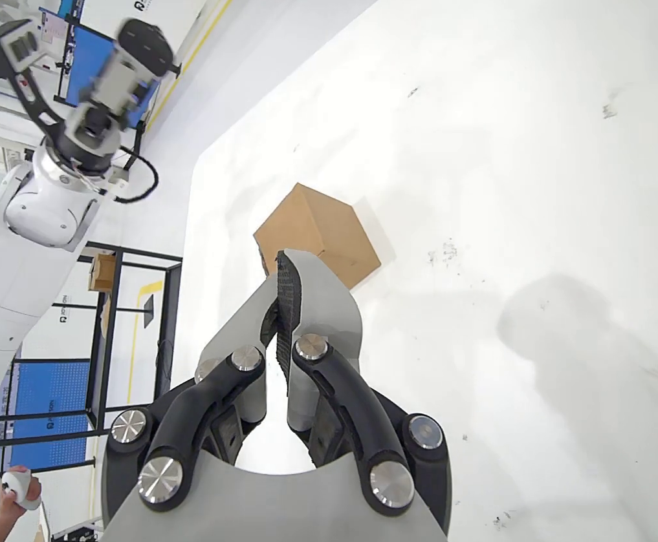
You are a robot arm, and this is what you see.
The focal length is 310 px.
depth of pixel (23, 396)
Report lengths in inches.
Estimated at 96.1 in.
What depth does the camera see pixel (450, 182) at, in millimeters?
Roughly 272 mm.
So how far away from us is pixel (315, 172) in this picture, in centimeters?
39.8 cm or so.
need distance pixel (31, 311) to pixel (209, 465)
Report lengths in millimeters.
About 441 mm, straight-line.
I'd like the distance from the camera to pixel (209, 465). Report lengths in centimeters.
That's 5.9 cm.
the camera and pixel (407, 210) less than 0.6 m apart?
yep
